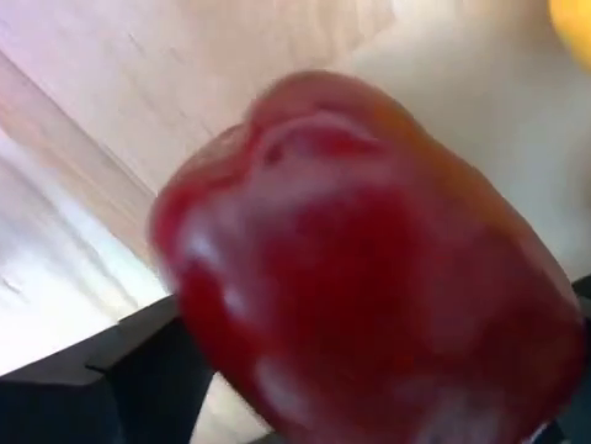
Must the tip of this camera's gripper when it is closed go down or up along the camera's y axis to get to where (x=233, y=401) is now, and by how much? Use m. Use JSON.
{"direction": "down", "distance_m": 0.046}

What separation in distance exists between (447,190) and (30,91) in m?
0.09

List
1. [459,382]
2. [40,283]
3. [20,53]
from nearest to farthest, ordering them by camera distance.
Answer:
[459,382] < [20,53] < [40,283]

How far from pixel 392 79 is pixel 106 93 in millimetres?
66

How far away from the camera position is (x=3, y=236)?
0.11m

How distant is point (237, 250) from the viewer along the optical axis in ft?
0.22

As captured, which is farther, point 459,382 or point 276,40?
point 276,40

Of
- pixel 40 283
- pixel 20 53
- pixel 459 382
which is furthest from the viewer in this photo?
pixel 40 283

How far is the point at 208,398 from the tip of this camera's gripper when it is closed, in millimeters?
79

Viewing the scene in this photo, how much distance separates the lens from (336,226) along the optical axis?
6.3 cm

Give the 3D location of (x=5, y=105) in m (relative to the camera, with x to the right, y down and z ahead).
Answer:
(-0.063, -0.026, 0.094)

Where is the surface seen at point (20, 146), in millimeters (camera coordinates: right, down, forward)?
(-63, -17, 99)

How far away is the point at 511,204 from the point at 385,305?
7.6 centimetres

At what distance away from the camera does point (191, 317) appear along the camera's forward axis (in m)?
0.07

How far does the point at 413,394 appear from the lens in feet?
0.21

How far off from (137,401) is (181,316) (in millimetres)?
18

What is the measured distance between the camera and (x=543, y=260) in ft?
0.22

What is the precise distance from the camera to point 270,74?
0.09m

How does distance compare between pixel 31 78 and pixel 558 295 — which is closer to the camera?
pixel 558 295

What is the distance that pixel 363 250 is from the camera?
6.3cm

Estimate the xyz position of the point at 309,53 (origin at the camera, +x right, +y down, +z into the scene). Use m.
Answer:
(0.003, -0.039, 0.092)

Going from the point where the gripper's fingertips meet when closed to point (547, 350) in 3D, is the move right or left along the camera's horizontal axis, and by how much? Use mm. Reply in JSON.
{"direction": "right", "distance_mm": 22}

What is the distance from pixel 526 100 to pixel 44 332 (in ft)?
0.50

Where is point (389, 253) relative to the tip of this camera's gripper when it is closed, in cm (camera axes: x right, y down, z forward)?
(-0.7, -1.5, -4.5)

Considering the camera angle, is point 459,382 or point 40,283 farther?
point 40,283

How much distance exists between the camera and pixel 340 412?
0.07m

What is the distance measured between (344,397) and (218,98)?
70 mm
